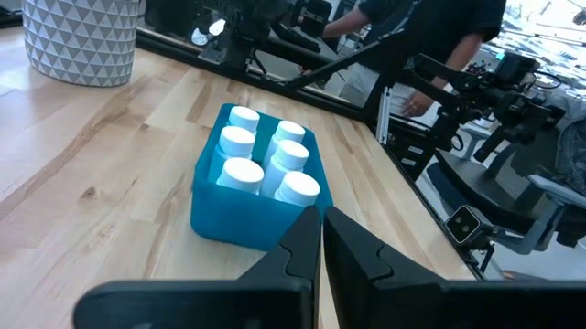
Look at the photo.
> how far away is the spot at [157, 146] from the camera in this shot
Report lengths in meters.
~0.387 meters
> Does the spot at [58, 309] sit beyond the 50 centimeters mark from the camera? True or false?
false
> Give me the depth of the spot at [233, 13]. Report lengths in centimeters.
~66.7 centimeters
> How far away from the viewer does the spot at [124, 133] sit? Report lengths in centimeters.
~38.1 centimeters
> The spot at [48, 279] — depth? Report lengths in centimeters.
~21.5 centimeters
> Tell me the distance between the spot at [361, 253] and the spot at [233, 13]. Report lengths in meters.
~0.720 meters
